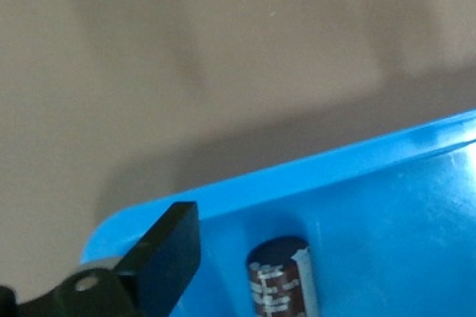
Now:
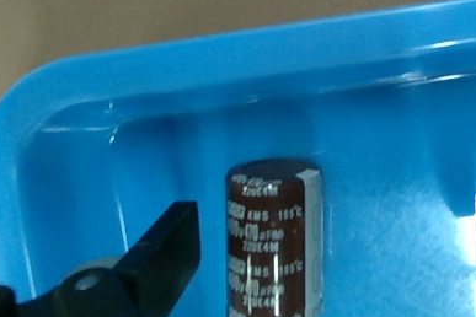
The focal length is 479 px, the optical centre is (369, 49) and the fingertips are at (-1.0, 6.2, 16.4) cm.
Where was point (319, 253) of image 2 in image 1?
[315, 302]
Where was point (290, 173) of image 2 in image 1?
[288, 256]
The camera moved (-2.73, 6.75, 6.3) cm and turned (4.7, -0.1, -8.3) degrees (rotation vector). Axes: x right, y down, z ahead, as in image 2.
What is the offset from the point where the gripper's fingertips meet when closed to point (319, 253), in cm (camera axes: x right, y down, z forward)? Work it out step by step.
Same point in image 1: (315, 302)
Lens distortion: small
With the camera's turn undone = (315, 302) rotated by (-4.7, 0.1, 8.3) degrees = (273, 343)
Disparity in y = 343 - 253 = 90 px
Pixels from centre = 343 - 49 = 294 px
Depth = (focal length * move down - pixels from centre * move ahead) / disparity = (479 * 6.75 - 294 * 6.3) / 90 = (3233.25 - 1852.2) / 90 = 1381.05 / 90 = 15.3 cm
Right of the camera = (x - centre x) * depth / focal length = (319 - 369) * 15.3 / 479 = -1.6 cm
Down from the camera = (y - centre y) * depth / focal length = (253 - 49) * 15.3 / 479 = 6.5 cm
From the fingertips = (right, down, depth) - fingertips = (-1.6, 6.5, 15.3) - (-1.0, 6.2, 16.4) = (-0.6, 0.3, -1.1) cm
Between the fingers? yes
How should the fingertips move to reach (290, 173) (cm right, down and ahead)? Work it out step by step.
Same point in image 1: (288, 256)
Lens distortion: small
With the camera's turn undone = (288, 256) rotated by (-4.7, 0.1, 8.3) degrees = (253, 290)
Disparity in y = 290 - 173 = 117 px
Pixels from centre = 290 - 49 = 241 px
Depth = (focal length * move down - pixels from centre * move ahead) / disparity = (479 * 6.75 - 241 * 6.3) / 117 = (3233.25 - 1518.3) / 117 = 1714.95 / 117 = 14.7 cm
Right of the camera = (x - centre x) * depth / focal length = (290 - 369) * 14.7 / 479 = -2.4 cm
Down from the camera = (y - centre y) * depth / focal length = (173 - 49) * 14.7 / 479 = 3.8 cm
From the fingertips = (right, down, depth) - fingertips = (-2.4, 3.8, 14.7) - (-1.0, 6.2, 16.4) = (-1.4, -2.4, -1.7) cm
Between the fingers? no
